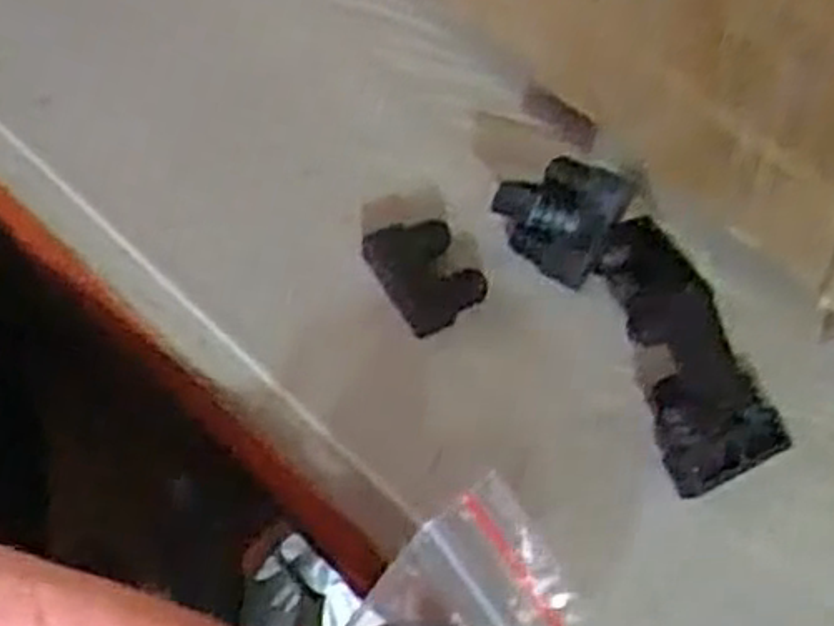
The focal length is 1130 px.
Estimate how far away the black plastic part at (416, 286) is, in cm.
25.0
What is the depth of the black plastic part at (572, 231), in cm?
25.0
